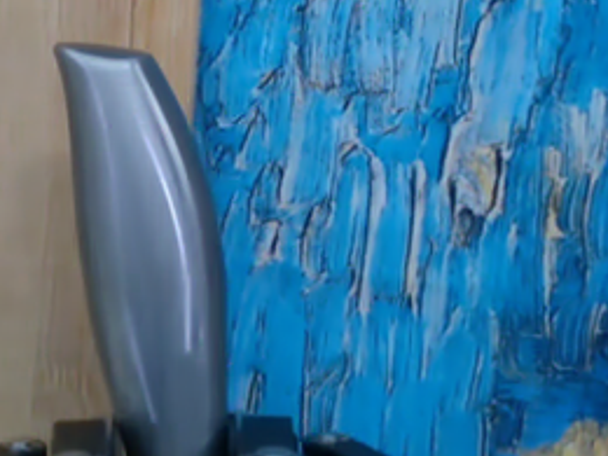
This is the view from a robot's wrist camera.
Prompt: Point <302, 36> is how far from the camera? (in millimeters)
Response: From the viewpoint of this photo, point <302, 36> is 302 mm away.

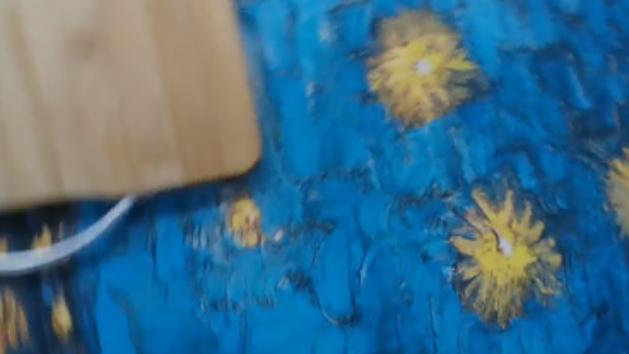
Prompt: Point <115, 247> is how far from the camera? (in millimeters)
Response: From the viewpoint of this photo, point <115, 247> is 358 mm away.

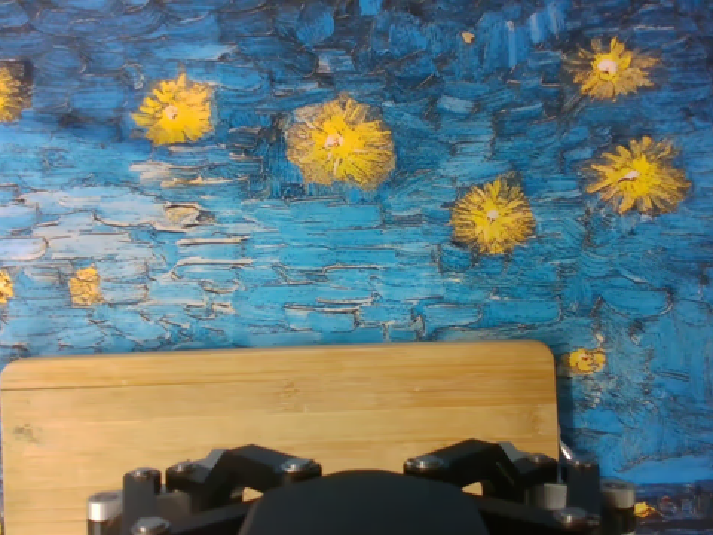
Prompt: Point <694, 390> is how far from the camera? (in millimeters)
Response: From the viewpoint of this photo, point <694, 390> is 422 mm away.

